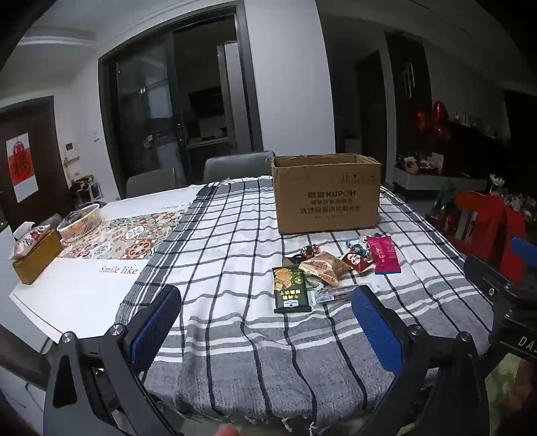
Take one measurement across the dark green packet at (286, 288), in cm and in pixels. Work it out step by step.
Real size: about 4.6 cm
Edge pixels: (274, 289), (306, 288)
Size in the image = sqrt((306 - 274)^2 + (289 - 288)^2) = 32 px
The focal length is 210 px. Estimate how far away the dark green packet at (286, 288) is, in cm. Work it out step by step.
Depth = focal length * real size / size in the image = 210 * 4.6 / 32 = 30.2 cm
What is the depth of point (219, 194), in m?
0.778
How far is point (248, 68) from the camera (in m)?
1.246
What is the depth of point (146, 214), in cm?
70.9
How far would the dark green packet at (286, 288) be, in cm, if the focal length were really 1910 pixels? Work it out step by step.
Depth = focal length * real size / size in the image = 1910 * 4.6 / 32 = 274.6 cm
